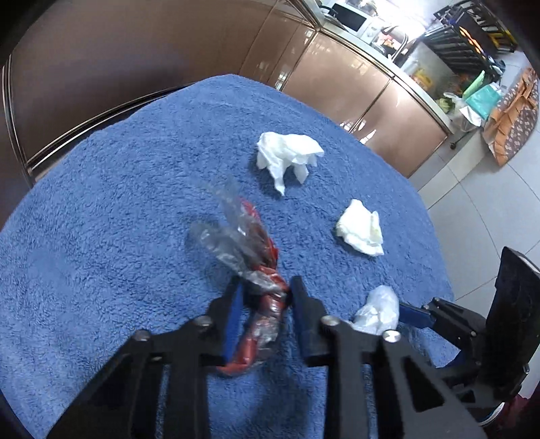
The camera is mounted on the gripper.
depth from camera for the spot at <165, 240>
Roughly is fine. Say it as you would aloud.
Answer: twelve centimetres
please estimate depth for the spot at <242, 335>
Roughly is fine. Say it as you would aloud.
Answer: eleven centimetres
Find the depth of the spot at <171, 179>. Roughly is fine. Say it as you would aloud.
Answer: fifteen centimetres
Which is the more distant of the spot at <302, 54> and the spot at <262, 152>?
Answer: the spot at <302, 54>
Is the spot at <238, 355> less than 4 centimetres away from where the picture was taken? (Y/N)
Answer: N
